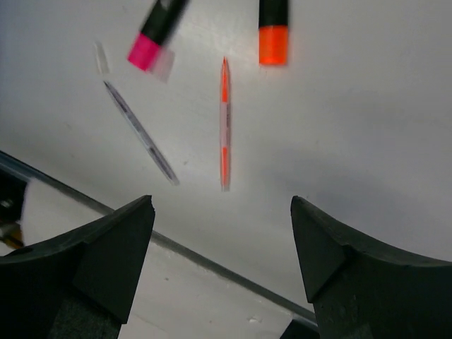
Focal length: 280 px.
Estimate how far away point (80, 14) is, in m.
0.31
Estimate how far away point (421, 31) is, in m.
0.24
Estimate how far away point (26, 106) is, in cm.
35.9
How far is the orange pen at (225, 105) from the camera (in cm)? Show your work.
True size ≈ 14.7 cm
Opposite edges: (225, 57), (225, 191)
Size in the image = 191 - 57 = 134 px
Distance = focal length × true size / size in the image = 280 × 14.7 / 134 = 30.7 cm
